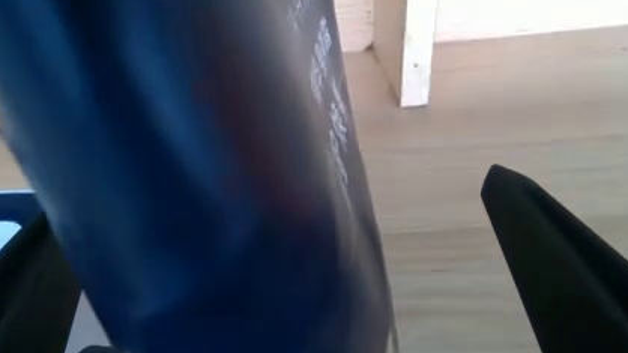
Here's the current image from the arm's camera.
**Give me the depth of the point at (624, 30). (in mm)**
375 mm

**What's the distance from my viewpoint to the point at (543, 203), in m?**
0.108 m

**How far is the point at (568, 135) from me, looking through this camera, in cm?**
27.3 cm

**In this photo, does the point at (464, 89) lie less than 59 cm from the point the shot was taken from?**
yes

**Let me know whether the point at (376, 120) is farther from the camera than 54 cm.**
no

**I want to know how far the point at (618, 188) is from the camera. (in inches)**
9.4 in

